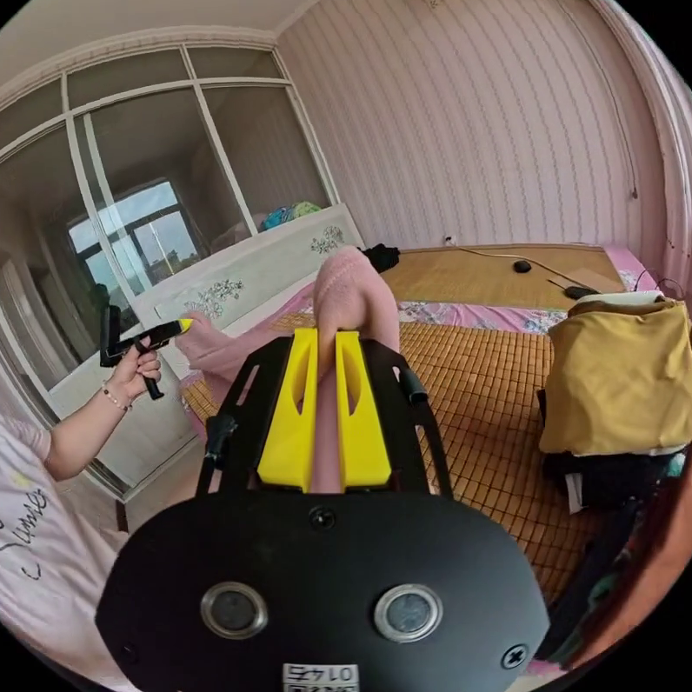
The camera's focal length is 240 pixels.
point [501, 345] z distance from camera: 73.3 centimetres
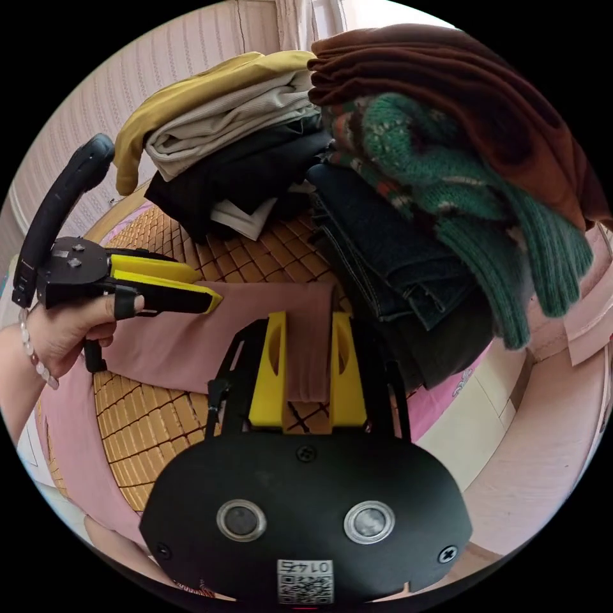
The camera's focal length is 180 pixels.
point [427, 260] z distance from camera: 9.1 centimetres
